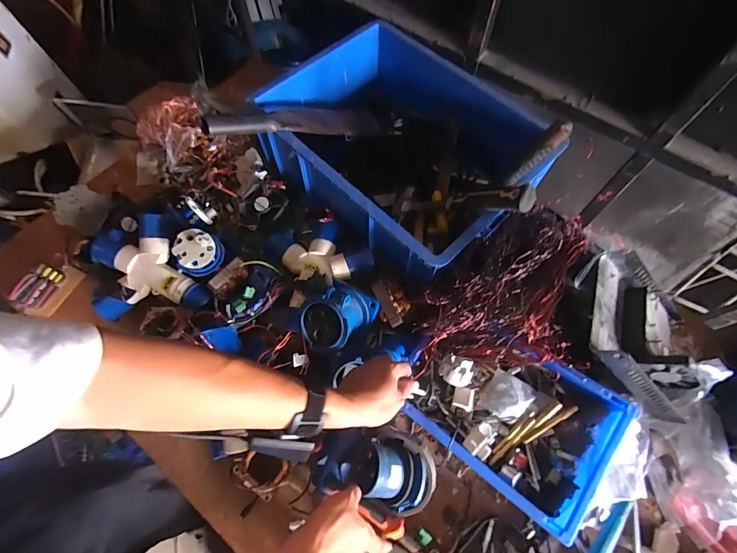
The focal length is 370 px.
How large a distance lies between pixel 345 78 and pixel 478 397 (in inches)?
26.91

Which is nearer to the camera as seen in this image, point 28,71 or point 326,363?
point 326,363

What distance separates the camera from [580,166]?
2.352ft

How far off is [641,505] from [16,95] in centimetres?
173.5

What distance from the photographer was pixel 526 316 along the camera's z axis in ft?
1.717

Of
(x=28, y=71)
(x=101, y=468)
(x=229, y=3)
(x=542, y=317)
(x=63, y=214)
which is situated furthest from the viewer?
(x=229, y=3)

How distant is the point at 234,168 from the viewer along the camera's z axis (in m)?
0.787

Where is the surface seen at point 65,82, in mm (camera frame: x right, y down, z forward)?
(-945, -603, 1148)

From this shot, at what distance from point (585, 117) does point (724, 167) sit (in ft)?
0.763

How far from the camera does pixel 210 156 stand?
800mm

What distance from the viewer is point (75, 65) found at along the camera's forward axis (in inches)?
58.12

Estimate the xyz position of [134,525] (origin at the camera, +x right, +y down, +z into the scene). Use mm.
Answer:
(-382, 405, 601)

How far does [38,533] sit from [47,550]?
2.3 cm

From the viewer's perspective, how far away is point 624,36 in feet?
3.069

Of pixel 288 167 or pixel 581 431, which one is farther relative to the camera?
pixel 288 167

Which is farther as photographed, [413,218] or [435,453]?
[413,218]

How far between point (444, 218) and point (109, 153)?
3.854 feet

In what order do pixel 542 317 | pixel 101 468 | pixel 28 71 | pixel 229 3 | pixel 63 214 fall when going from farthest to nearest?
pixel 229 3, pixel 28 71, pixel 63 214, pixel 101 468, pixel 542 317

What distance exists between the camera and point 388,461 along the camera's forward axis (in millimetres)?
519

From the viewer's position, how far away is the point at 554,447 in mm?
544

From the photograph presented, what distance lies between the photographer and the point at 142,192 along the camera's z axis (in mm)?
819

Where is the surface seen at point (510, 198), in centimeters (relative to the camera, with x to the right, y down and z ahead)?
(20.0, -11.0, 51.9)

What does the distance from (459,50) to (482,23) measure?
0.219 ft
